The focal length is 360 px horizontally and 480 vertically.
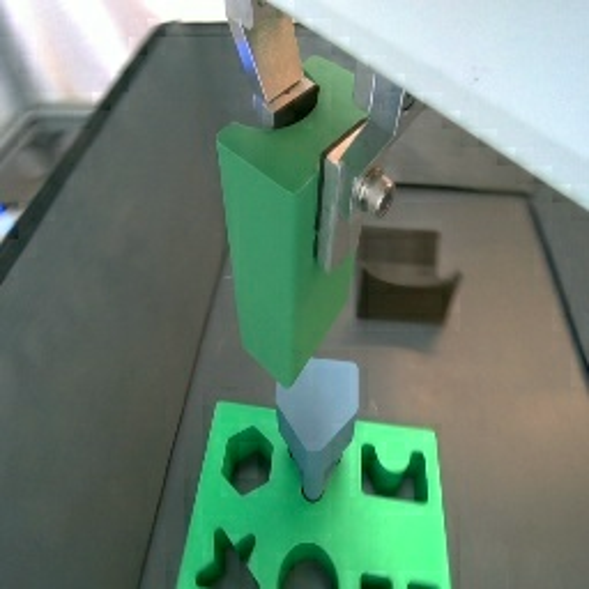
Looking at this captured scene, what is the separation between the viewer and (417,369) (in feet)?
1.504

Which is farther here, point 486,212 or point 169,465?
point 486,212

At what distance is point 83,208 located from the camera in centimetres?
41.1

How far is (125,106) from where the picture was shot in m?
0.494

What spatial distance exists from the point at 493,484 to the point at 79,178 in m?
0.532

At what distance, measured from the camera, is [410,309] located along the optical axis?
47.9 centimetres

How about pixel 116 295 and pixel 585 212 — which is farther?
pixel 585 212

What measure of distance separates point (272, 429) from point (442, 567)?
17.8 centimetres

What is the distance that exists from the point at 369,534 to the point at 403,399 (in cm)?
15.3

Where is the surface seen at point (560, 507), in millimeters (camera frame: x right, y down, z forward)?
(284, 164, 371)

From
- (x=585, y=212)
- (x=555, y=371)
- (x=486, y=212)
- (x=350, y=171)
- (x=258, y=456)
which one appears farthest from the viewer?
(x=486, y=212)

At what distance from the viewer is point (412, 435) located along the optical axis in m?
0.364

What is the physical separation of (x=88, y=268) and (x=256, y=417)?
0.732 ft

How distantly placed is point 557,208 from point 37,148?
96.6 cm

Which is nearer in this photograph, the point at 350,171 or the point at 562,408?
the point at 350,171

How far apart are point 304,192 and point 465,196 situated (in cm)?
59.5

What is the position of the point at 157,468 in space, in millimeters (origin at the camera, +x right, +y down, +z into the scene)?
(-143, 142, 395)

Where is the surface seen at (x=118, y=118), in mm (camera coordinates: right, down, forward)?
(-227, -180, 481)

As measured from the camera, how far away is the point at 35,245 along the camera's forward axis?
0.362 metres

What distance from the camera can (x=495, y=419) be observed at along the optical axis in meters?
0.421

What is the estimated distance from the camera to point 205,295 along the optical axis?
1.683 ft

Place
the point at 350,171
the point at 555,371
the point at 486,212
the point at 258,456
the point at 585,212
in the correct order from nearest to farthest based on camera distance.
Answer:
the point at 350,171, the point at 258,456, the point at 555,371, the point at 585,212, the point at 486,212

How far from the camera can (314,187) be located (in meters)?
0.121
